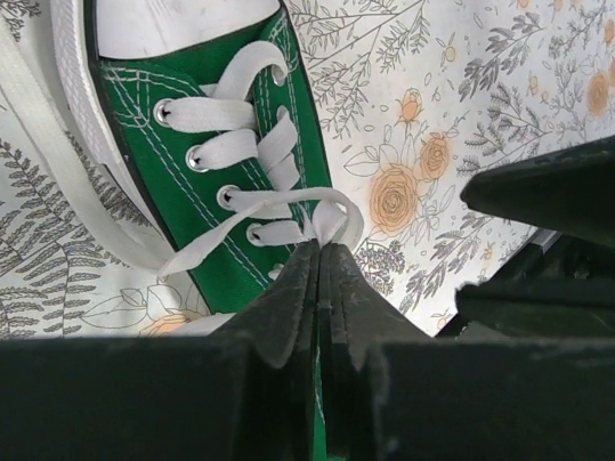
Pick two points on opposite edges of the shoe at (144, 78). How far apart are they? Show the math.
Real span ≈ 10.4 cm
Opposite edges: (32, 140), (283, 3)
Span in the image = √((283 - 32)² + (140 - 3)²) = 286 px
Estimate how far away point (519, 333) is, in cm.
11.9
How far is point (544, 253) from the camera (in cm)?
40.5
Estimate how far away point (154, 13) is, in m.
0.15
